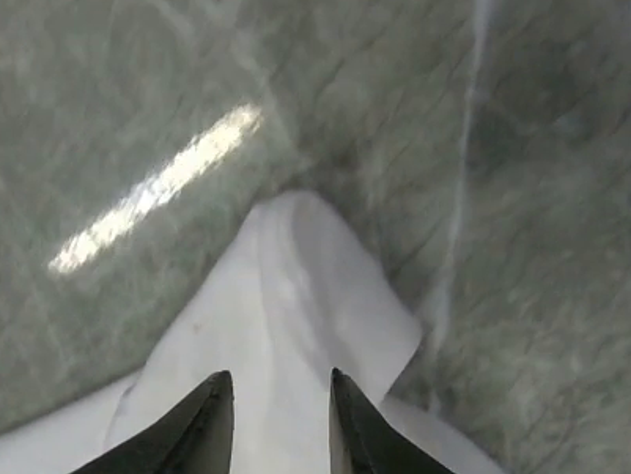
**Is the gripper pointing at the white cloth at column 296, row 304 tightly enough, meaning within 0.9 inches?**
yes

**Camera distance of the white cloth at column 296, row 304 (inches)? A rough figure will do.**
7 inches

